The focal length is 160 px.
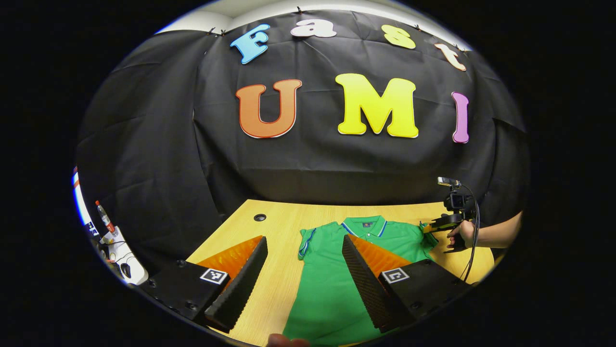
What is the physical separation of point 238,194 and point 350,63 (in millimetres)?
878

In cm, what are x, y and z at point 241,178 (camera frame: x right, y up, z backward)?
(-31.3, -0.9, -69.6)

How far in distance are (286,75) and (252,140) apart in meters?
0.366

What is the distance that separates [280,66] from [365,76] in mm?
374

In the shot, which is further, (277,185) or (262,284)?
(277,185)

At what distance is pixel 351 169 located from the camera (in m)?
0.599

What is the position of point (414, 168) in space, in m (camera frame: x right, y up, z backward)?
(0.466, 0.039, -0.546)

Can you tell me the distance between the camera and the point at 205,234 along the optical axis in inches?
26.23

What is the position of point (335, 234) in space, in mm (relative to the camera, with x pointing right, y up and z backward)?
(96, -222, -479)

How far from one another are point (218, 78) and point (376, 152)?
84.8 cm

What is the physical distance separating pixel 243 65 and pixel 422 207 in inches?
46.04

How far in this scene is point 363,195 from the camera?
2.078 feet

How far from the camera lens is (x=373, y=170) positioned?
1.918 feet

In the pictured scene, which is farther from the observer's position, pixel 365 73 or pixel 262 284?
pixel 365 73

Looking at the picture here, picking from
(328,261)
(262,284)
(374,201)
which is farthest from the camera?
(374,201)

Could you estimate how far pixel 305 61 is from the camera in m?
0.488

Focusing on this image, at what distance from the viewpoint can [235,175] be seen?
696 mm

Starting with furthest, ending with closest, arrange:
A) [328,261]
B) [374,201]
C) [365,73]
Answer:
[374,201]
[365,73]
[328,261]

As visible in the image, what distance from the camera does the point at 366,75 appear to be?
459mm

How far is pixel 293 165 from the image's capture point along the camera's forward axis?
0.633 m

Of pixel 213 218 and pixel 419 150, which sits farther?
pixel 213 218

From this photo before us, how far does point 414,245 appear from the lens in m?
0.357

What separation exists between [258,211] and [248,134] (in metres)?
0.388
